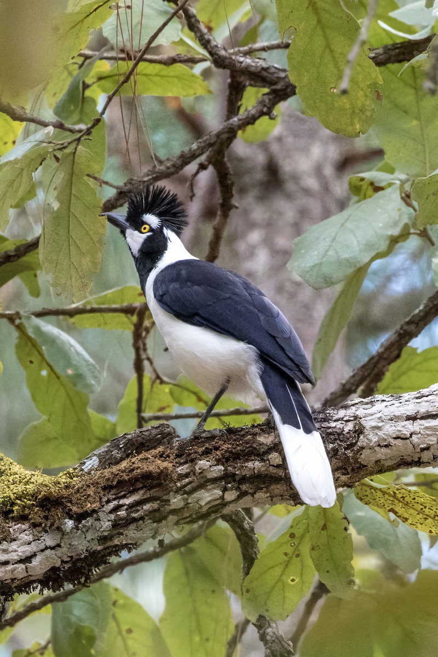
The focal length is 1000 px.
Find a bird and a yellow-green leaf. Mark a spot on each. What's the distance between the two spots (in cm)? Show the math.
Bird: at (224, 334), depth ~ 77.6 cm
Yellow-green leaf: at (73, 225), depth ~ 74.0 cm
Gap in the image plane ~ 13.9 cm
Depth gap = 77.6 - 74.0 = 3.6 cm
Total distance = sqrt(gap in the image plane**2 + depth gap**2) = sqrt(13.9**2 + 3.6**2) = 14.4 cm
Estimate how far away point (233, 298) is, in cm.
78.4
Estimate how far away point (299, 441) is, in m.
0.667
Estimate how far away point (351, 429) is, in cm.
70.0
